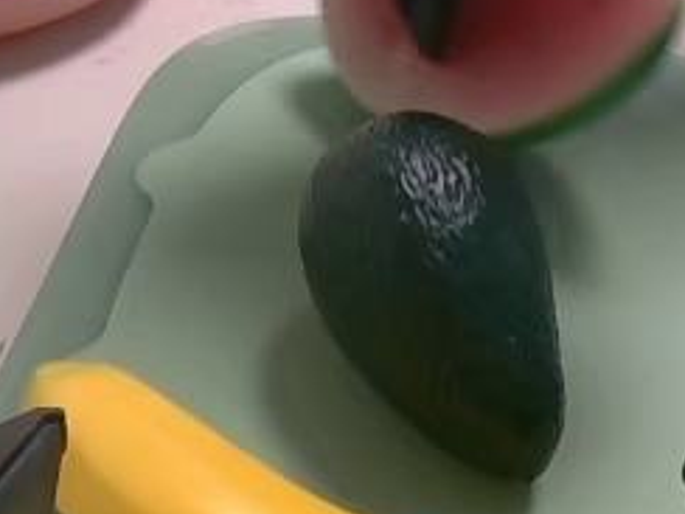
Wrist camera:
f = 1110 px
range to the watermelon wedge at 560,32 - 30.2cm
est. length of the avocado at 416,234 - 8.3cm
the avocado at 416,234 real width - 5.3cm
the watermelon wedge at 560,32 / the avocado at 416,234 distance - 10.0cm
